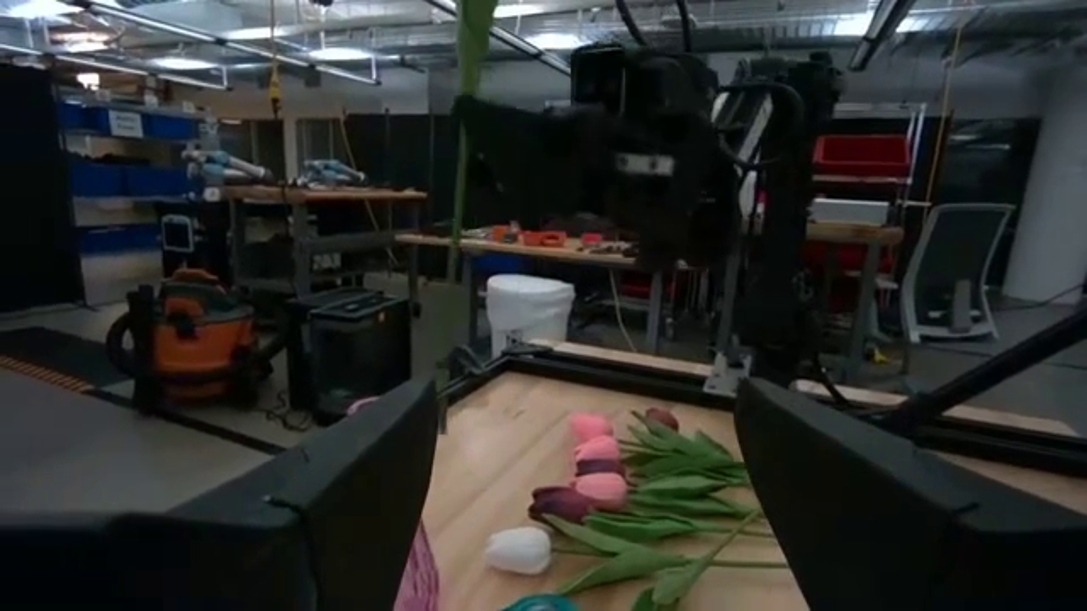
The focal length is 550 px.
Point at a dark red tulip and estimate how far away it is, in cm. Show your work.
Position in the image: (561, 501)
Opposite edges: (532, 503), (592, 505)
Span in pixels = sqrt((592 - 532)^2 + (505 - 503)^2) = 60 px
Real span: about 5.0 cm
Depth = focal length * real span / span in pixels = 550 * 5.0 / 60 = 45.8 cm
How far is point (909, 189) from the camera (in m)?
3.60
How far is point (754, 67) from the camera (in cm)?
54.2
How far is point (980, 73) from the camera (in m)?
4.24
